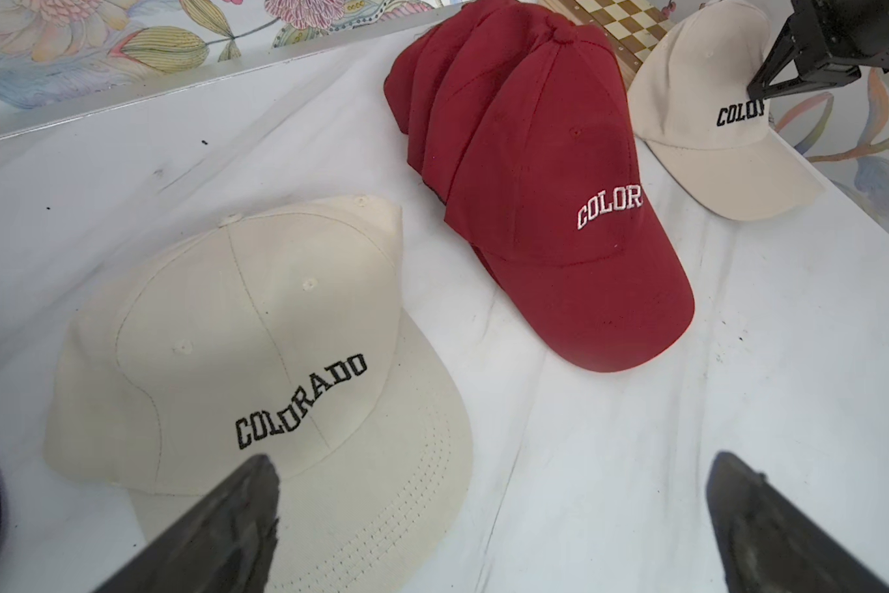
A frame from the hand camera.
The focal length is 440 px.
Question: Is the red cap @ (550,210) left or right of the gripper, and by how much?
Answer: right: 1.5 inches

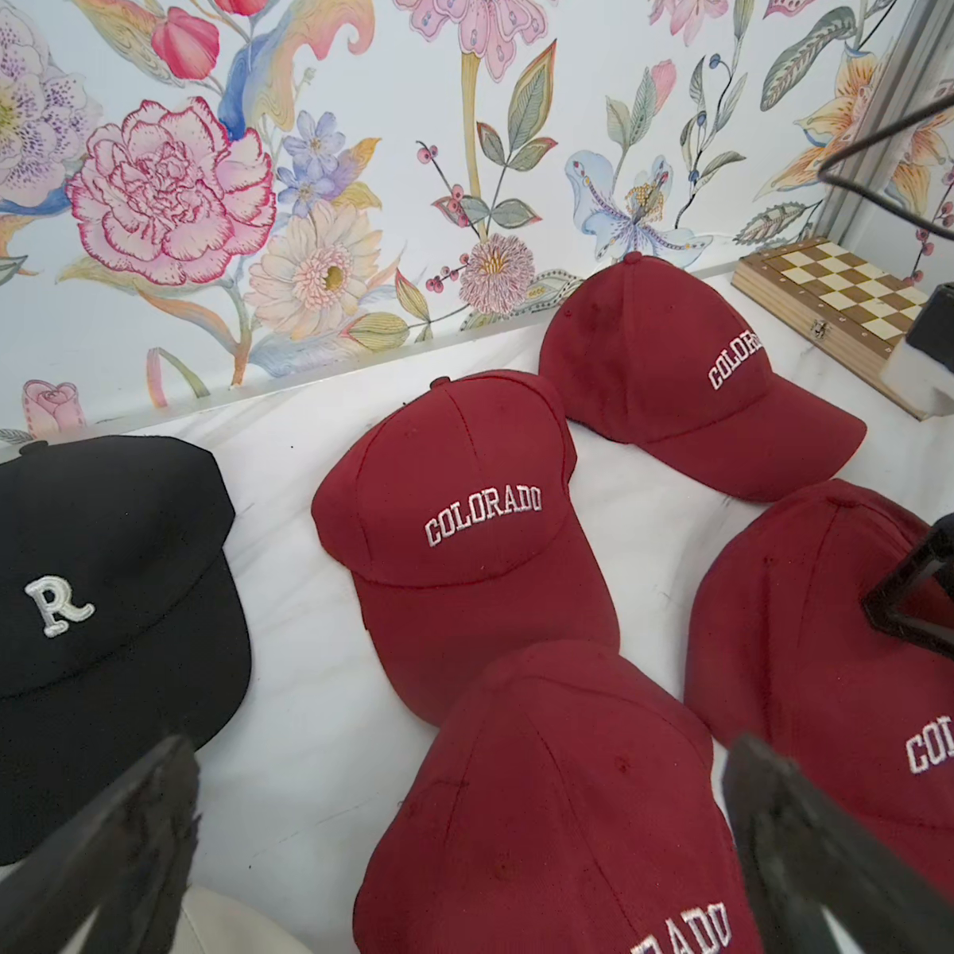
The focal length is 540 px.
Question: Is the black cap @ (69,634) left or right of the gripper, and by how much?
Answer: left: 8.7 inches

